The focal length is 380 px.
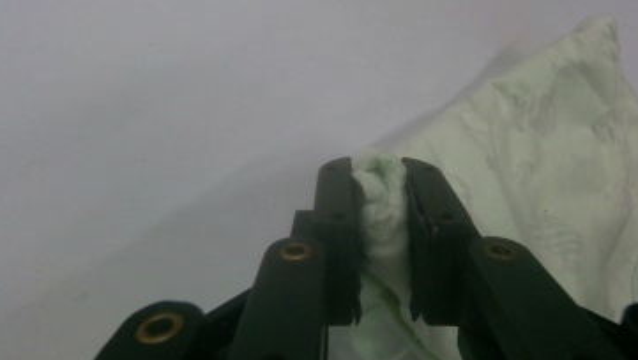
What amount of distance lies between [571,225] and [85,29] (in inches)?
8.90

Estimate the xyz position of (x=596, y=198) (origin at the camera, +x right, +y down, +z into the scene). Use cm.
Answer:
(13.0, 0.9, 17.1)

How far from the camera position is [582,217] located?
166mm

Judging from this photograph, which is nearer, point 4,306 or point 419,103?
point 4,306

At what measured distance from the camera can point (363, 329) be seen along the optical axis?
10.7 cm

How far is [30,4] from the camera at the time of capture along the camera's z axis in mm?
163

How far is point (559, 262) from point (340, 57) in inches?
5.41

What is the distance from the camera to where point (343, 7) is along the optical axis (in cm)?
21.5

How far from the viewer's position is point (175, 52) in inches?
6.64

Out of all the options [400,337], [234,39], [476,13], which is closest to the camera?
[400,337]

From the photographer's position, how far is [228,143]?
0.15m

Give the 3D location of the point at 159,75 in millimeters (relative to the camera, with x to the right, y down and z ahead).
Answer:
(-65, -44, 160)

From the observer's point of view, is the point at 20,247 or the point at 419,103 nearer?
the point at 20,247

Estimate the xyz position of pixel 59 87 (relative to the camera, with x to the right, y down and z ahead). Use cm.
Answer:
(-9.7, -3.5, 14.6)

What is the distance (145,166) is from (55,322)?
2.10 inches

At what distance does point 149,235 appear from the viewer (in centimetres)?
12.7

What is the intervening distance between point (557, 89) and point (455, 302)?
164mm

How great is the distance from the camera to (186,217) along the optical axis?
13.2 centimetres

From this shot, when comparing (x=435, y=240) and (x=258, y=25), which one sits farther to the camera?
(x=258, y=25)

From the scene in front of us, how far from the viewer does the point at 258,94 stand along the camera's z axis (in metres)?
0.17

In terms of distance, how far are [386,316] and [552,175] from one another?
0.390ft

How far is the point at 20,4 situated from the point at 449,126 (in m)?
0.19

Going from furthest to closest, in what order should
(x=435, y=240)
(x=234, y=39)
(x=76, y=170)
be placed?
(x=234, y=39), (x=76, y=170), (x=435, y=240)
